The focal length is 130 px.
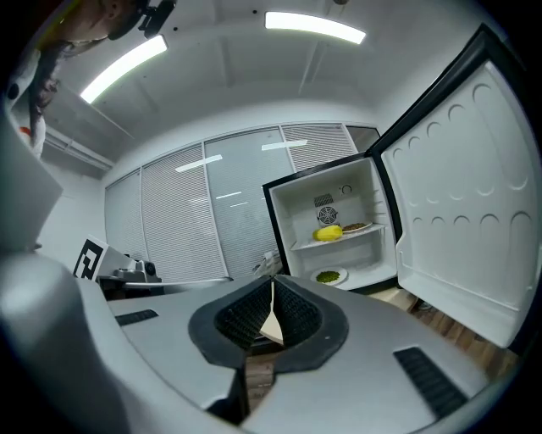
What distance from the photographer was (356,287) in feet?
1.14

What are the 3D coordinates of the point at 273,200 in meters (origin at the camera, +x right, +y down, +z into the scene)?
(0.007, -0.048, 0.463)

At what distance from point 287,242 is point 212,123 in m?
2.03

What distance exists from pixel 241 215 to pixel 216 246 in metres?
0.46

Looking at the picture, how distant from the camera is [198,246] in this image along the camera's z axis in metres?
1.36

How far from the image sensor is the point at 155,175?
55.34 inches

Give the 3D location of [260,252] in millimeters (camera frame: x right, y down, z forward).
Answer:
(-132, 437, 1404)

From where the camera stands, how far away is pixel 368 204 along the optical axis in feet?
1.49

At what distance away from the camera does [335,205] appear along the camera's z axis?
56.8cm

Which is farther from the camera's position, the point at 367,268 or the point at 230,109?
the point at 230,109

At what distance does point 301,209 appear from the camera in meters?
0.63

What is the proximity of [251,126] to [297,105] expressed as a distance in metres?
0.89

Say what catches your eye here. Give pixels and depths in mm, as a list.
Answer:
- corn [328, 233]: 413 mm

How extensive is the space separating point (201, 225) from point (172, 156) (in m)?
1.12

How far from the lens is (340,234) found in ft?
1.26

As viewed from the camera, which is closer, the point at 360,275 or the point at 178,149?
the point at 360,275

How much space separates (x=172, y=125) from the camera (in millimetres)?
1513
